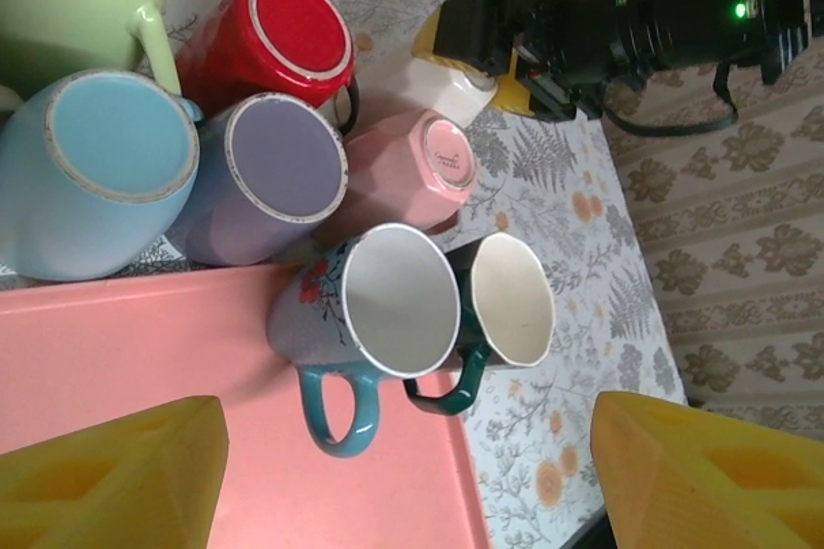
Side of the teal floral mug at (366, 305) the gripper is on (as seen in the image): right
compared to the dark green mug at (510, 298), the teal floral mug at (366, 305) is more to the left in this shot.
Vertical direction in the photo, the cream mug at (456, 90) to the dark green mug at (510, 298): down.
Seen from the camera, the offset of the cream mug at (456, 90) from the teal floral mug at (366, 305) is 0.06 m to the right, 0.14 m up and 0.04 m forward.
